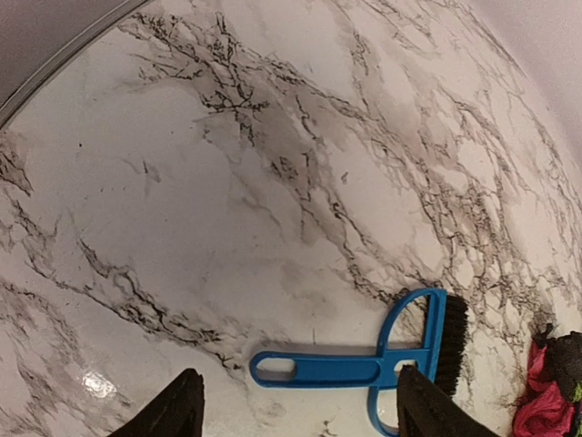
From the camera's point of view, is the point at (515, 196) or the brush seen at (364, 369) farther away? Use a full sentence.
Of the two, the brush seen at (364, 369) and the point at (515, 196), the farther is the point at (515, 196).
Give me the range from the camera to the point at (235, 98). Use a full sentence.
The camera sees the point at (235, 98) at a depth of 16.1 centimeters.
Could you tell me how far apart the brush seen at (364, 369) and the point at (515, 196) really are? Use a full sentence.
The distance of the brush seen at (364, 369) from the point at (515, 196) is about 22.8 centimeters.
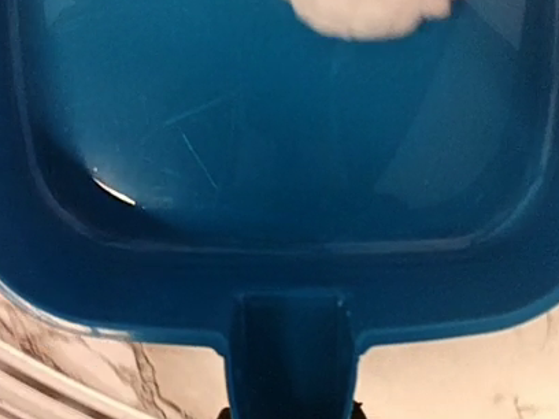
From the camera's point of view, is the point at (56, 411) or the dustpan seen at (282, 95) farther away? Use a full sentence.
Of the two, the dustpan seen at (282, 95) and the point at (56, 411), the farther is the point at (56, 411).
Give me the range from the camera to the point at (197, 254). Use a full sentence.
The camera sees the point at (197, 254) at a depth of 10.5 centimeters.
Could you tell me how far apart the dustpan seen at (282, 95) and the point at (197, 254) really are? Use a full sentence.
The distance of the dustpan seen at (282, 95) from the point at (197, 254) is about 4.0 centimeters.
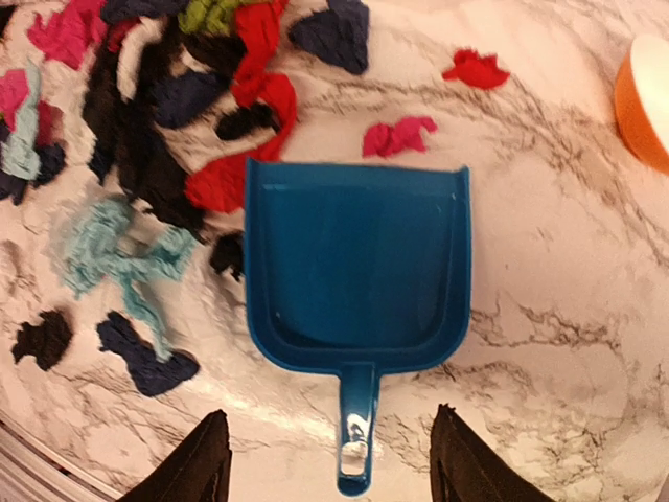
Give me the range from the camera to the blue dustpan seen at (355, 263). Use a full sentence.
The camera sees the blue dustpan seen at (355, 263) at a depth of 19.5 centimeters.
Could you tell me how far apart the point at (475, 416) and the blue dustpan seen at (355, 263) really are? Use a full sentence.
The distance of the point at (475, 416) from the blue dustpan seen at (355, 263) is about 12.2 centimeters.
